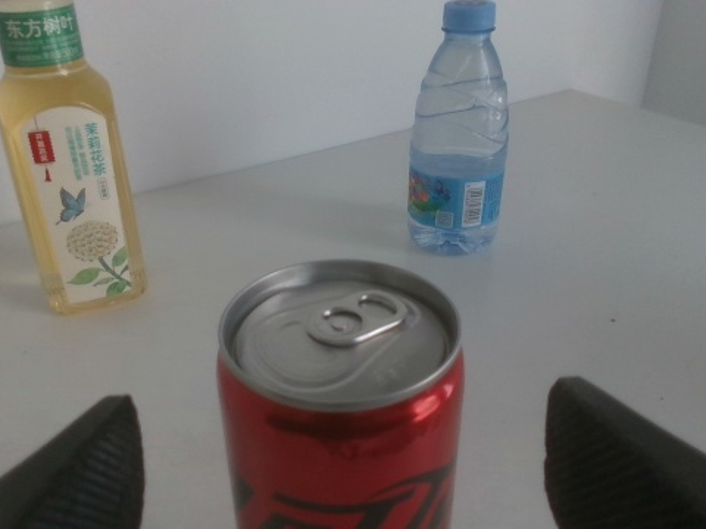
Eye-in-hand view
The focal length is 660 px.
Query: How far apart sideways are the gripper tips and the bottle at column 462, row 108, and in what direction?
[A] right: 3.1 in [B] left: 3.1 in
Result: [A] right: 3.1 in
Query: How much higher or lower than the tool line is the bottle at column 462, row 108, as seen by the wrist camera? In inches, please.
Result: Up: 0.4 in
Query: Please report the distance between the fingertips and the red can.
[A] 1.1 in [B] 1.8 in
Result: [B] 1.8 in
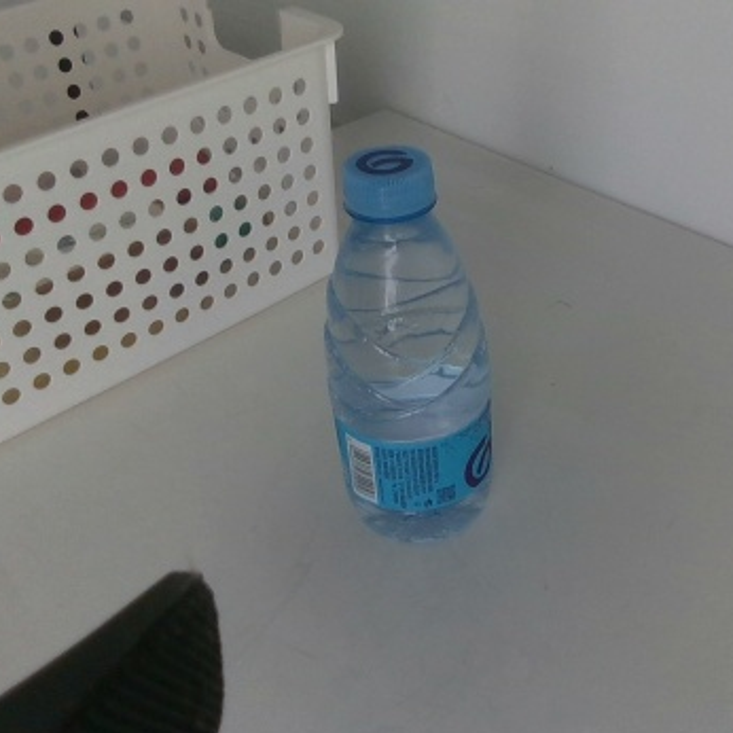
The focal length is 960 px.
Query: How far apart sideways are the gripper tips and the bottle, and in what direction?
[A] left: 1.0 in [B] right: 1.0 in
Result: [A] left: 1.0 in
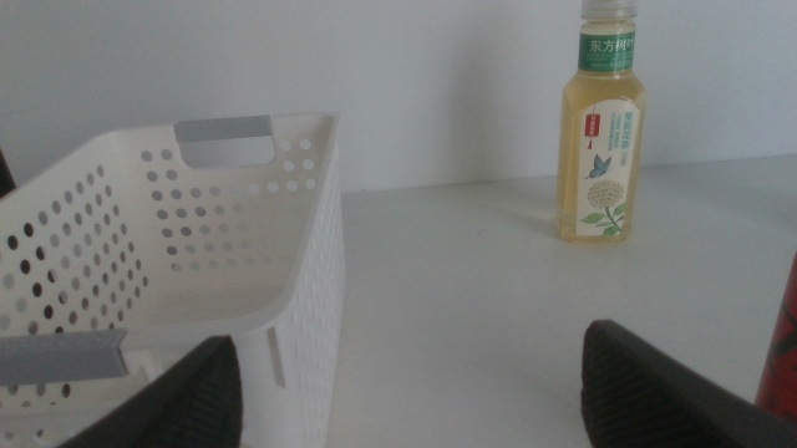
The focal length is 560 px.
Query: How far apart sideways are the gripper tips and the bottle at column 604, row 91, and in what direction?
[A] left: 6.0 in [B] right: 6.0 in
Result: [B] right: 6.0 in
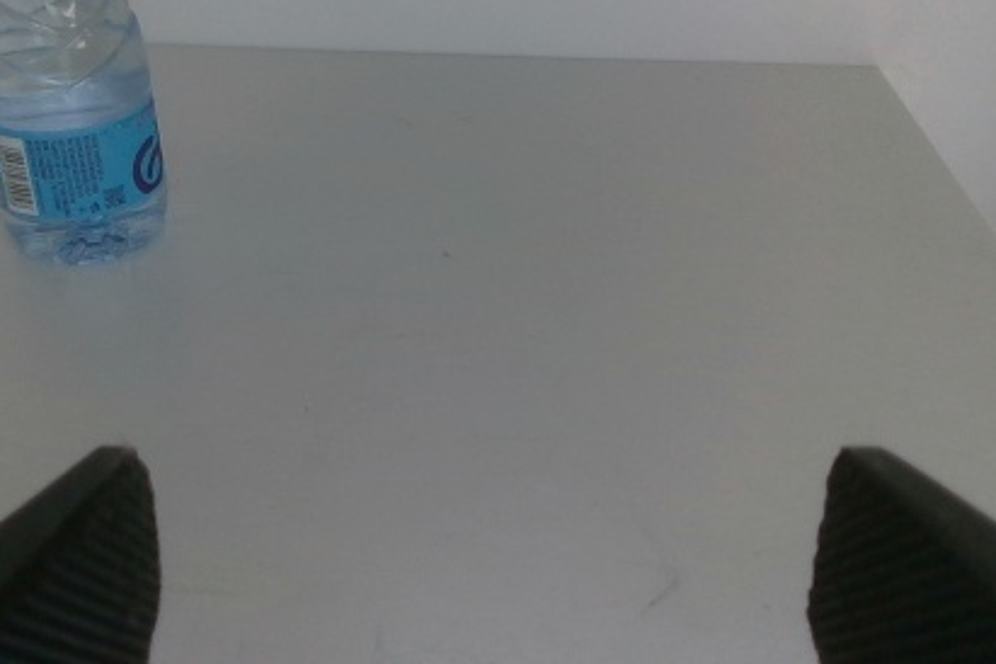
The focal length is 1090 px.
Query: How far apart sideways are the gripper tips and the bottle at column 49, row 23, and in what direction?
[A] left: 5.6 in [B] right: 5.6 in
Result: [A] left: 5.6 in
